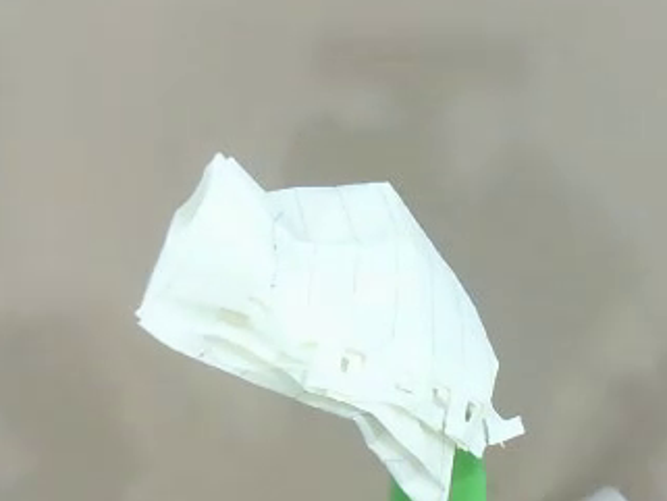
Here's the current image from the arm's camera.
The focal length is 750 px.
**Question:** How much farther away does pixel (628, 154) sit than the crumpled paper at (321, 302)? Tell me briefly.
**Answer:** Pixel (628, 154) is farther from the camera than the crumpled paper at (321, 302) by 0.173 m.

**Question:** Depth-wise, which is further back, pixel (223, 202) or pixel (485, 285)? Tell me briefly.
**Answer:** Between pixel (223, 202) and pixel (485, 285), the object deeper in the scene is pixel (485, 285).

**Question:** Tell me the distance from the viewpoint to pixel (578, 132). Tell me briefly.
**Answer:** Pixel (578, 132) is at a depth of 0.283 m.

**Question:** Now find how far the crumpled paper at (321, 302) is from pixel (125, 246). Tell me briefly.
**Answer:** The crumpled paper at (321, 302) lies at a distance from pixel (125, 246) of about 0.207 m.

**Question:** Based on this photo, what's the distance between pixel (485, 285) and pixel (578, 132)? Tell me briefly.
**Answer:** The distance of pixel (485, 285) from pixel (578, 132) is about 0.072 m.

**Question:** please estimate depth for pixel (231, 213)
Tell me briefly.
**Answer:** The range from the camera to pixel (231, 213) is 0.110 m.

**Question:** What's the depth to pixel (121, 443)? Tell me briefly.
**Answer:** The distance between the lens and pixel (121, 443) is 0.314 m.

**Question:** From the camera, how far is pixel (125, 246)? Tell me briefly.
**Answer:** From the viewpoint of this photo, pixel (125, 246) is 0.300 m away.

